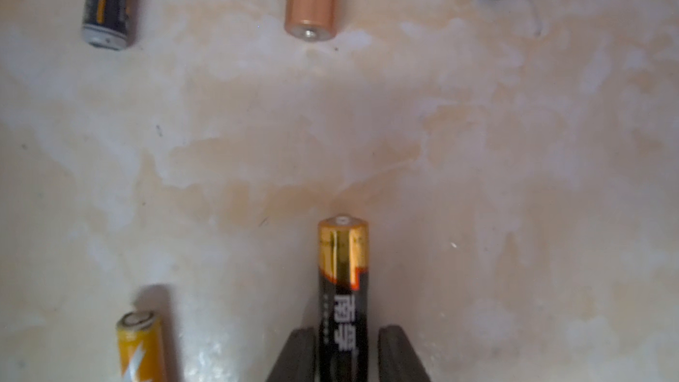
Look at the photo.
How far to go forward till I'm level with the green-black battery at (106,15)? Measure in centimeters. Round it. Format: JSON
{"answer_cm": 3}
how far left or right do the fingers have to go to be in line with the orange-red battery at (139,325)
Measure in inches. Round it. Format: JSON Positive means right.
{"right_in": -2}
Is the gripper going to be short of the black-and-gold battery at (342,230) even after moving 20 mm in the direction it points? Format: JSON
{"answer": false}
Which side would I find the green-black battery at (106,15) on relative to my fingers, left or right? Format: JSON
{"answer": "left"}
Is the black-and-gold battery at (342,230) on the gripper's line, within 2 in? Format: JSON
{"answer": true}
